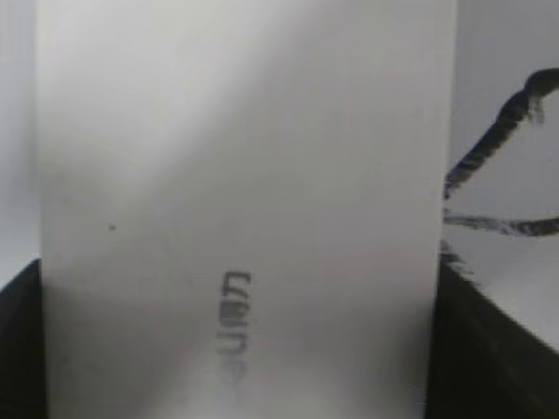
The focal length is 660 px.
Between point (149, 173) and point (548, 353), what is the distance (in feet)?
0.195

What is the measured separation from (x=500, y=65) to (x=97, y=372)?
0.317 feet

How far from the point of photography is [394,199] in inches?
3.97

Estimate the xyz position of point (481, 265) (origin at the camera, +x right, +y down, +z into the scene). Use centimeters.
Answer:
(4.3, 1.2, 14.7)

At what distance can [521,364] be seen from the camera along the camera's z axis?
87 millimetres

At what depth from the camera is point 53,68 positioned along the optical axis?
0.094 m

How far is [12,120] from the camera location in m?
0.131

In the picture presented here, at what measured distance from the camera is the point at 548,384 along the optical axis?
0.082 m

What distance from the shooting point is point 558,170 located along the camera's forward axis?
142 mm

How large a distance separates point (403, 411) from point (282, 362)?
2.1 cm

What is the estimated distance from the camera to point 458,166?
140 mm

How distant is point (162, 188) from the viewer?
98mm

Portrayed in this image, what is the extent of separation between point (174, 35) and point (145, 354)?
0.161 ft

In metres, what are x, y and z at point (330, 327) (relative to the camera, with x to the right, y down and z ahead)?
(0.008, 0.018, 0.104)

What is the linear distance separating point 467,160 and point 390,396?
0.180 feet

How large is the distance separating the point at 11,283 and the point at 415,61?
0.232 feet

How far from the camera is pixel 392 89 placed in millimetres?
97

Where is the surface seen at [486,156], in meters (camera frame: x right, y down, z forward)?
(0.043, -0.011, 0.140)
